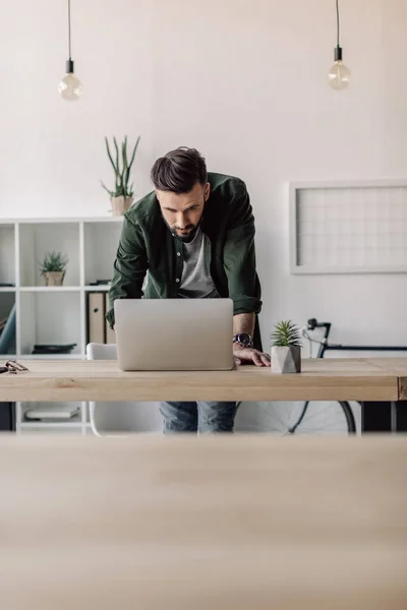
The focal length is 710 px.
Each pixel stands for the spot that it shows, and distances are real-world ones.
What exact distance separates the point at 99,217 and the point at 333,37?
196cm

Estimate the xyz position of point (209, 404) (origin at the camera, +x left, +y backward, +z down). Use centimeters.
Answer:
(-2, -271, 38)

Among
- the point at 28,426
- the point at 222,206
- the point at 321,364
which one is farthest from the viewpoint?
the point at 28,426

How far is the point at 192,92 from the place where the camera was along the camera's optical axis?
188 inches

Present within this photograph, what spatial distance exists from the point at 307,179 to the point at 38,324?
208 cm

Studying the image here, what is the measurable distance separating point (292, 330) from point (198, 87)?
3.05 metres

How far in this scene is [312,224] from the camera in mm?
4762

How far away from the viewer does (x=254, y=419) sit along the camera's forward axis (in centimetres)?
486

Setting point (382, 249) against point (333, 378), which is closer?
point (333, 378)

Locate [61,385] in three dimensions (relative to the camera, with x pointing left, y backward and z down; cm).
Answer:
(39, -196, 22)

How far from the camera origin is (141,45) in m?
4.79

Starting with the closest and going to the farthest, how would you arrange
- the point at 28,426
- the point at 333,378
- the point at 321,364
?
the point at 333,378 → the point at 321,364 → the point at 28,426

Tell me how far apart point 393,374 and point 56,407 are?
317 cm

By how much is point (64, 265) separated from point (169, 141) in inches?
43.4

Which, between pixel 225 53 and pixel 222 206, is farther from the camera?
pixel 225 53

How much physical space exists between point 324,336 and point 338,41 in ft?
6.39

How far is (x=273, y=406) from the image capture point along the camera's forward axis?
494 centimetres

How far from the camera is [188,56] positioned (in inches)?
188

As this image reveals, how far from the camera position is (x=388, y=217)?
4.73m

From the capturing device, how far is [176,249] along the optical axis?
9.31ft

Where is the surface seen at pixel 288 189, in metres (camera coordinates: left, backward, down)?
(-0.57, -4.72, -0.77)

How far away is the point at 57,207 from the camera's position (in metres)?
4.84
